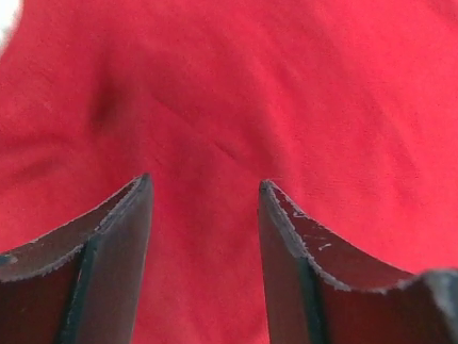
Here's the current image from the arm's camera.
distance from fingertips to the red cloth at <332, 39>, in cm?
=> 13.6
